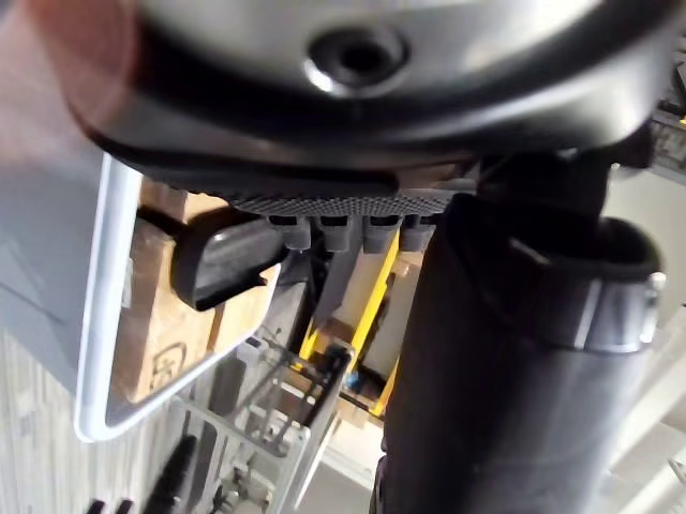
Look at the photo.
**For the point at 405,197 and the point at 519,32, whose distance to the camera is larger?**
point at 405,197

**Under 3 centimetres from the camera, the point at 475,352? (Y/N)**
N

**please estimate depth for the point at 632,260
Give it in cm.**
4.4

